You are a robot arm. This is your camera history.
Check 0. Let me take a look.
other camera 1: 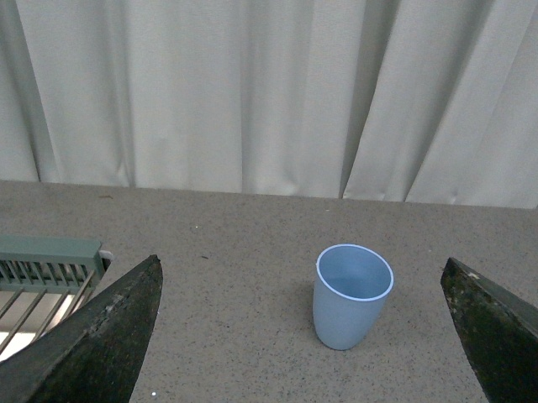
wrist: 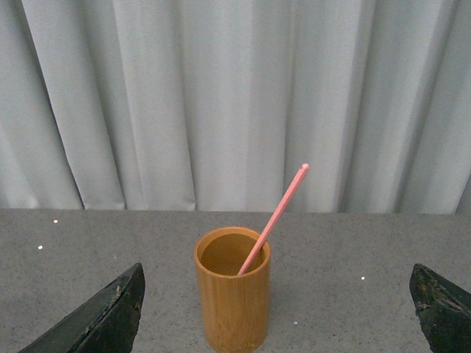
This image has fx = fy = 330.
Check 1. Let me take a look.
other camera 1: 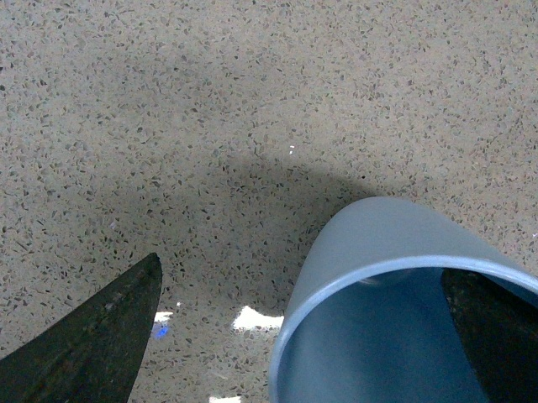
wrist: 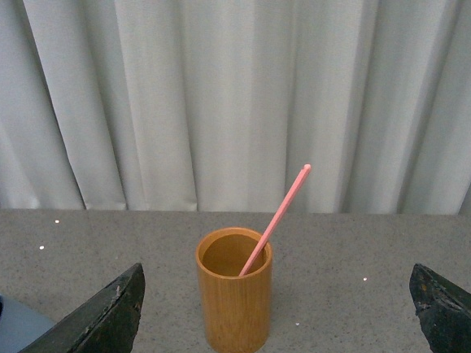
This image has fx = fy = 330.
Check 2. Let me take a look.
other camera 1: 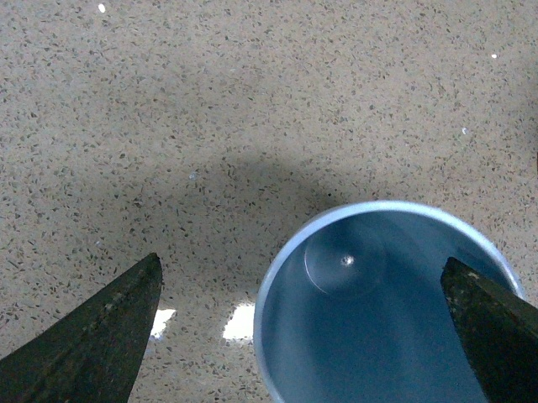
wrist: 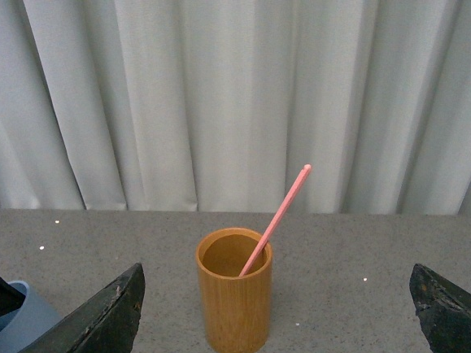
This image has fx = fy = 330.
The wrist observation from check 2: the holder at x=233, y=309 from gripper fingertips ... 25.2 cm
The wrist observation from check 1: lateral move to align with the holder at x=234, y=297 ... left: 1.8 cm
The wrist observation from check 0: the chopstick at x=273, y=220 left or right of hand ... right
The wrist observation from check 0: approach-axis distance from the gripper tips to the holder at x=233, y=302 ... 15.8 cm
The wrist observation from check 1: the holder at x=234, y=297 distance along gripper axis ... 15.7 cm
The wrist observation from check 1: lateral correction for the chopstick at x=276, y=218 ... right
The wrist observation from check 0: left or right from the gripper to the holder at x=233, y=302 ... left
